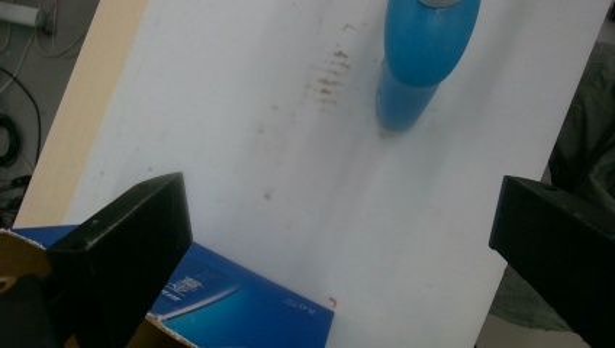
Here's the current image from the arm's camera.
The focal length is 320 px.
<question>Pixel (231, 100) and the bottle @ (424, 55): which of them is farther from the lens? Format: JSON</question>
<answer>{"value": "pixel (231, 100)"}</answer>
